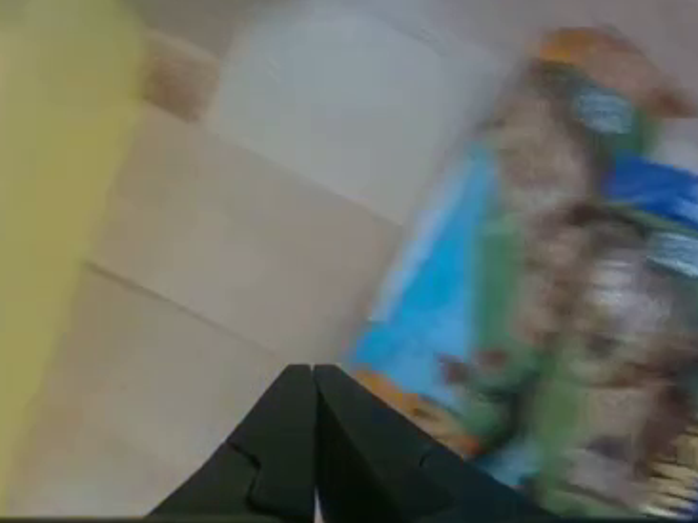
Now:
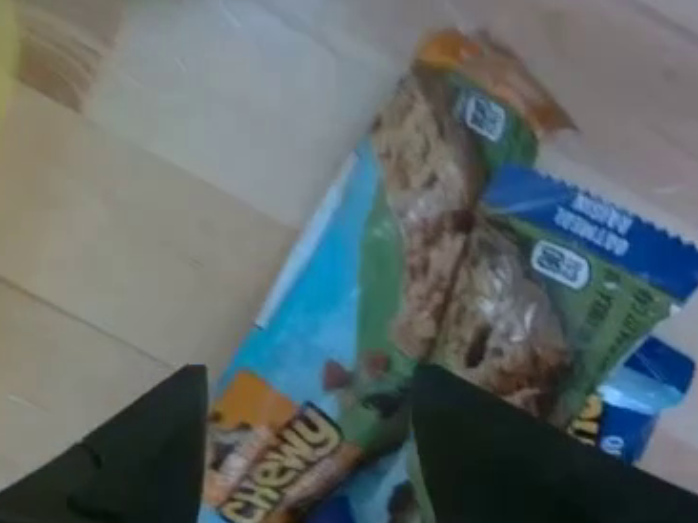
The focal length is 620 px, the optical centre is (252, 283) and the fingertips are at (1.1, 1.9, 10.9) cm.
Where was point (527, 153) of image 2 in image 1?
[649, 143]
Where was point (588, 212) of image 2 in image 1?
out of view
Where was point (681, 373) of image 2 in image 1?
out of view
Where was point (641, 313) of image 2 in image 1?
out of view
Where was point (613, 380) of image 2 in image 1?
out of view
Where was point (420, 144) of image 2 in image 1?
[537, 140]
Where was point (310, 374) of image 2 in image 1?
[427, 368]
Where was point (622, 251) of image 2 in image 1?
out of view
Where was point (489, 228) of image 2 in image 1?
[611, 220]
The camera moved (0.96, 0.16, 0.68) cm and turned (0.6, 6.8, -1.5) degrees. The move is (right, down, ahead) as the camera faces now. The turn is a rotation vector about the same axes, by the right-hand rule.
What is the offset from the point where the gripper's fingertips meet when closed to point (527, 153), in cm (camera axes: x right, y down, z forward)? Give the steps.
In image 1: (649, 143)
Lens distortion: small
Without the rotation = (649, 143) rotated by (-0.6, -6.8, 1.5) degrees = (555, 167)
Disparity in x = 555 - 527 = 28 px
Pixels from centre = 555 - 252 = 303 px
Depth = (focal length × move right - pixels from centre × move ahead) / disparity = (620 × 0.96 - 303 × 0.68) / 28 = (595.2 - 206.04) / 28 = 389.16 / 28 = 13.9 cm
Right of the camera = (x - centre x) × depth / focal length = (527 - 252) × 13.9 / 620 = 6.2 cm
Down from the camera = (y - centre y) × depth / focal length = (153 - 283) × 13.9 / 620 = -2.9 cm
From the fingertips = (right, down, depth) - fingertips = (6.2, -2.9, 13.9) - (1.1, 1.9, 10.9) = (5.1, -4.8, 3.0) cm
Between the fingers? no
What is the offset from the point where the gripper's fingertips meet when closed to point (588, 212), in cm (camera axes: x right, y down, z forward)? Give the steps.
In image 1: out of view, so can't triangulate
Estimated depth ≈ 12.5 cm
Right of the camera = (x - centre x) × depth / focal length = (588 - 252) × 12.5 / 620 = 6.8 cm
Down from the camera = (y - centre y) × depth / focal length = (212 - 283) × 12.5 / 620 = -1.4 cm
From the fingertips = (right, down, depth) - fingertips = (6.8, -1.4, 12.5) - (1.1, 1.9, 10.9) = (5.7, -3.3, 1.6) cm
Between the fingers? no
